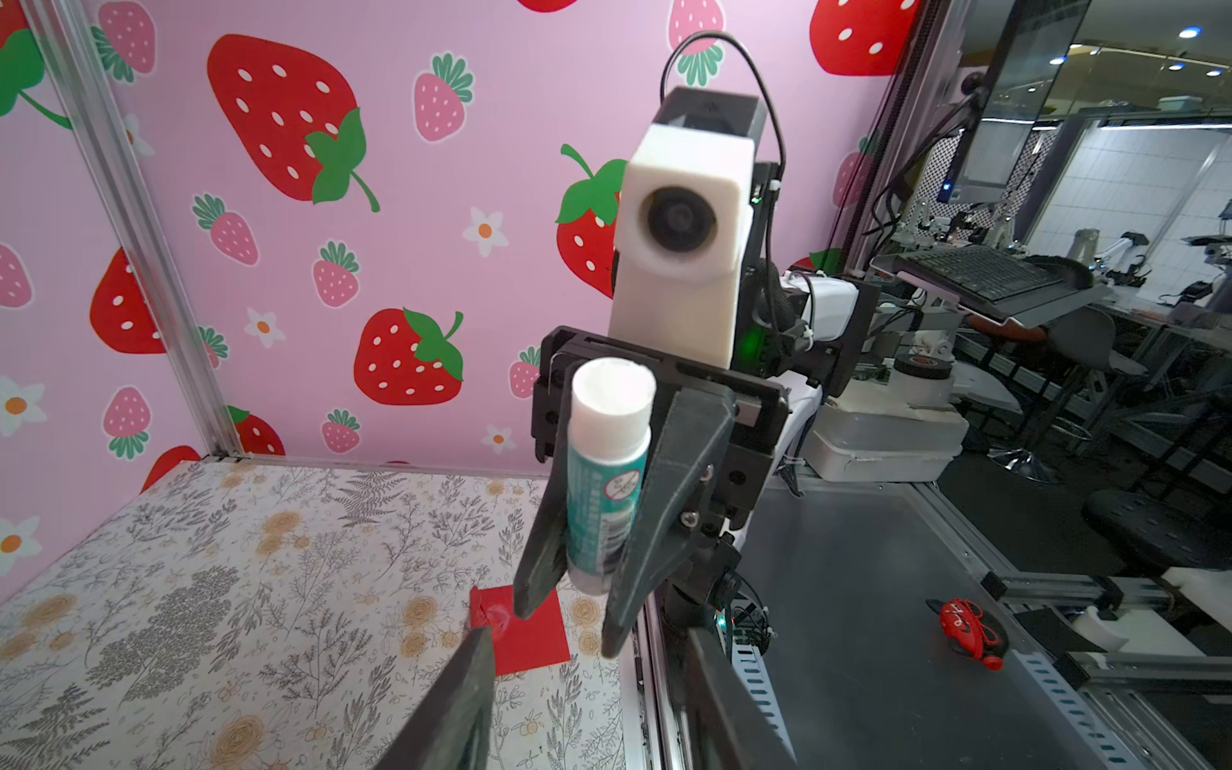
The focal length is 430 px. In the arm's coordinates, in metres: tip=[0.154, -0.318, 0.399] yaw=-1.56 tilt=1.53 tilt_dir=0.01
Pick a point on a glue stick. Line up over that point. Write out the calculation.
Glue stick: at (607, 480)
Going straight down, the gripper lands: below the picture
Offset right in the picture ≈ 0.000 m
Offset up in the picture ≈ 0.026 m
Picture right, in the arm's axes = (cos(yaw), sin(yaw)) = (cos(-1.56), sin(-1.56)) = (0.011, -1.000)
Picture up, in the arm's axes = (-sin(yaw), cos(yaw)) = (1.000, 0.011)
Move = offset right × picture right + offset up × picture up = 0.000 × (0.011, -1.000) + 0.026 × (1.000, 0.011) = (0.026, 0.000) m
New position = tip + move = (0.154, -0.318) + (0.026, 0.000) = (0.180, -0.318) m
Length of the move = √(0.026² + 0.000²) = 0.026 m
Already lined up (within 0.02 m)? 0.026 ≥ 0.02, so no
